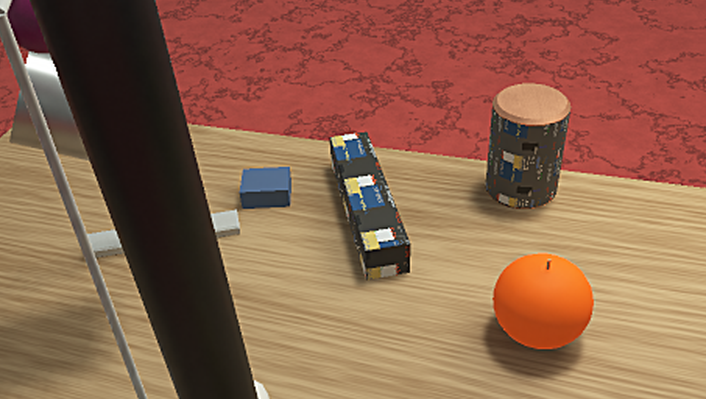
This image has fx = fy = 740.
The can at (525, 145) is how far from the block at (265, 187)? Approximately 27.0 centimetres
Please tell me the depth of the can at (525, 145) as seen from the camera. Approximately 72.6 centimetres
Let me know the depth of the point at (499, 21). Approximately 262.2 centimetres
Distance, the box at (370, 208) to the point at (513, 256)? Approximately 14.6 centimetres
